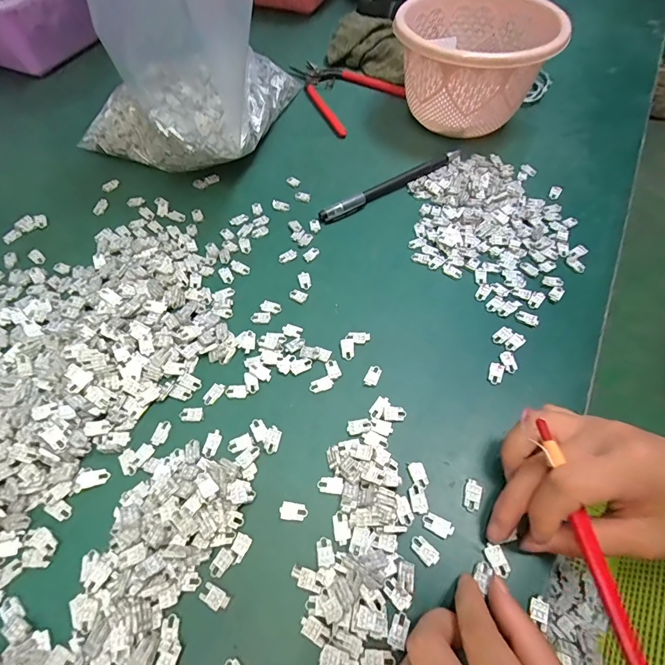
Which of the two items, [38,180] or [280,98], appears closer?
[38,180]

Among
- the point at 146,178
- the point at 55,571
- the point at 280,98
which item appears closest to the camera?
the point at 55,571

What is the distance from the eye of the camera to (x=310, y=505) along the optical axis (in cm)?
21.7

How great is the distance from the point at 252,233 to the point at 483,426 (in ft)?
0.765

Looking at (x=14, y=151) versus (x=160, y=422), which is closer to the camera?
(x=160, y=422)

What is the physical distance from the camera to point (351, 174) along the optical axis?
1.229 feet

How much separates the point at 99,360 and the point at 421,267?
239 mm

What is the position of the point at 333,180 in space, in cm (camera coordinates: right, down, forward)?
(0.1, -14.3, 37.0)

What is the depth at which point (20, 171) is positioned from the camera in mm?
387

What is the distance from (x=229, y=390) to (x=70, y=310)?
139 mm

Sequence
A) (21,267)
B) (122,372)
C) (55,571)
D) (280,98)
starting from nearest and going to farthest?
1. (55,571)
2. (122,372)
3. (21,267)
4. (280,98)

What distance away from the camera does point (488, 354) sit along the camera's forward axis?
26.7 cm

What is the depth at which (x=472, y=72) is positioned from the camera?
1.071ft

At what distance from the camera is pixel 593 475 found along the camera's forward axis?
170mm

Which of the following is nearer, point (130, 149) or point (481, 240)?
point (481, 240)

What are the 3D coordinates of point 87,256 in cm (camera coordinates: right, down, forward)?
(-20.1, -6.2, 32.0)

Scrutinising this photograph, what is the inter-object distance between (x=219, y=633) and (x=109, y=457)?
0.113 m

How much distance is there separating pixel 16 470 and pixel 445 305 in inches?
11.24

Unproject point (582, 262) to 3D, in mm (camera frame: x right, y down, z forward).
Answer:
(196, -55, 307)

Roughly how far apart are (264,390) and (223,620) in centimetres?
12.1

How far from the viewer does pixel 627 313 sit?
1.192m

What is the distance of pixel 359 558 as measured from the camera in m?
0.196

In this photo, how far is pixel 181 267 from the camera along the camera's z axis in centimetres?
30.7
